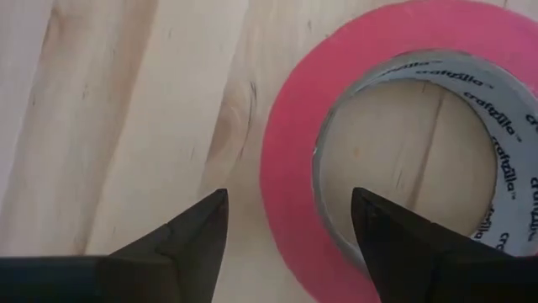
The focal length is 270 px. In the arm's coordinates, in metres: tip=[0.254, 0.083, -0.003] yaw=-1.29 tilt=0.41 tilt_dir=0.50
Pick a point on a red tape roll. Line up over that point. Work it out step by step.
Red tape roll: pixel (458, 25)
Where the gripper would land: (293, 200)
Error right in the image ≈ 0.055 m
Error up in the image ≈ 0.060 m
Image right, in the arm's axes = (cos(yaw), sin(yaw)) = (cos(-1.29), sin(-1.29)) = (0.277, -0.961)
Image up, in the arm's axes = (-sin(yaw), cos(yaw)) = (0.961, 0.277)
Move = error right × image right + error up × image up = 0.055 × (0.277, -0.961) + 0.060 × (0.961, 0.277) = (0.073, -0.036) m
Target = tip + move = (0.254, 0.083) + (0.073, -0.036) = (0.327, 0.047) m
Distance to move = √(0.073² + (-0.036)²) = 0.081 m
Lined up already (within 0.02 m)? 0.081 ≥ 0.02, so no
